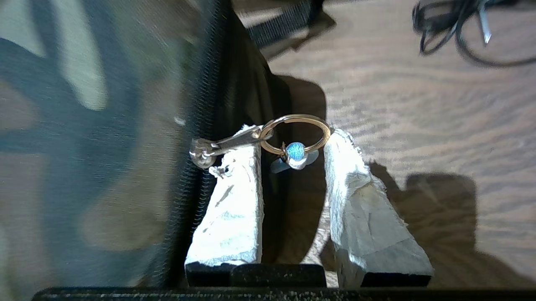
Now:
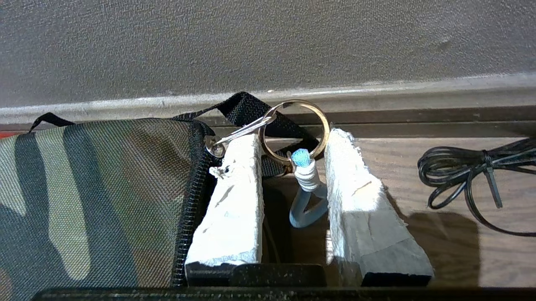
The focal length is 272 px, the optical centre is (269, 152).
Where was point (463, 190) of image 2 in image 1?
[454, 35]
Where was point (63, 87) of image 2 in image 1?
out of view
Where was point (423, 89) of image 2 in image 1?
out of view
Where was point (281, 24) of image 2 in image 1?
out of view
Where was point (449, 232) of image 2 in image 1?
[438, 74]
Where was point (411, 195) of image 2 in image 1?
[404, 46]
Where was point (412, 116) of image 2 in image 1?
out of view
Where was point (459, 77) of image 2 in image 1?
out of view
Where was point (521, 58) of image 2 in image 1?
out of view
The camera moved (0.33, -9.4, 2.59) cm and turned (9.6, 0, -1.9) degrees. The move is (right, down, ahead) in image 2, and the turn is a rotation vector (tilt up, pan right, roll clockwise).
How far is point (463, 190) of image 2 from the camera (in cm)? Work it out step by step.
Match in image 1: (454, 35)
Lens distortion: small
Without the rotation = (454, 35) rotated by (-9.6, 0, 1.9) degrees = (447, 92)
Parallax in y = 92 − 190 = -98 px
Pixels from centre = 92 − 152 = -60 px
Depth = (focal length × move down − pixels from centre × move ahead) / parallax = (272 × (-9.4) − (-60) × 2.59) / (-98) = (-2556.8 − (-155.4)) / (-98) = -2401.4 / (-98) = 24.5 cm
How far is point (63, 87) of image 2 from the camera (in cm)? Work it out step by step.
Match in image 1: out of view, so can't triangulate
Estimated depth ≈ 26.6 cm
